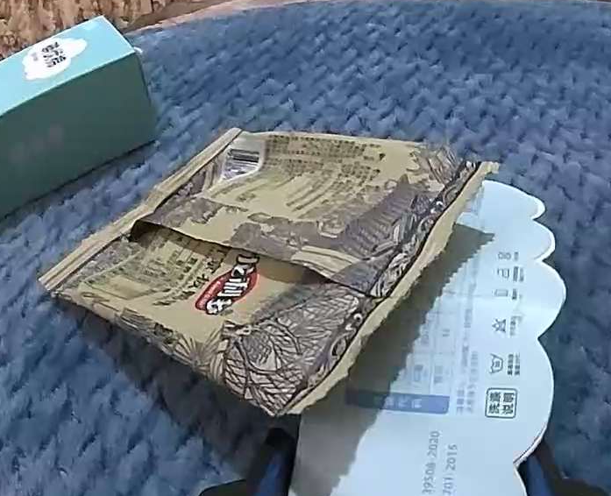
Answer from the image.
Query: Relative to the camera, is the point at (529, 244) nearer than the point at (318, 12)?
1: No
2: Yes
Result: 2
Query: Relative to the camera, is the point at (166, 449) nearer than the point at (33, 190)?
1: No
2: Yes
Result: 2
Query: Relative to the camera, is the point at (486, 317) nearer than the point at (207, 4)?
1: Yes
2: No
Result: 1
Query: Does the point at (166, 227) sit beyond the 8 cm mark from the camera?
1: No
2: Yes
Result: 2
